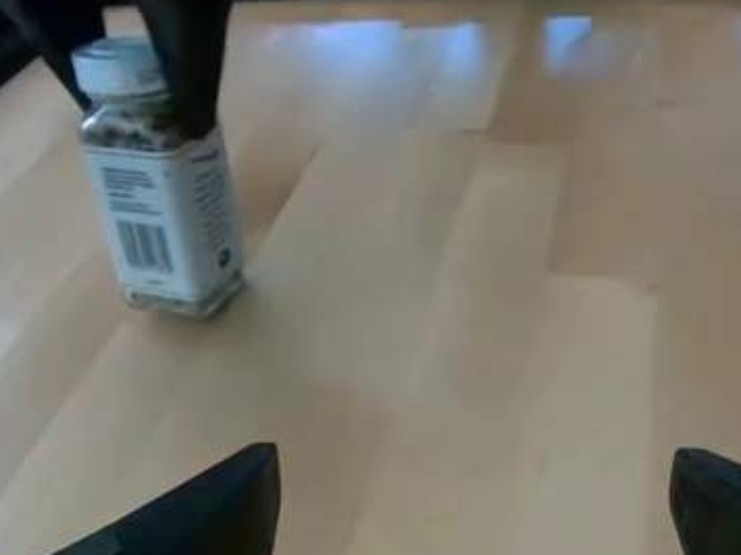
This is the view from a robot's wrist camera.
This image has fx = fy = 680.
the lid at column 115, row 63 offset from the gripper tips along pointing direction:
16 cm
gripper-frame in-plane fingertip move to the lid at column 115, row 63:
left: 11 cm, then up: 7 cm
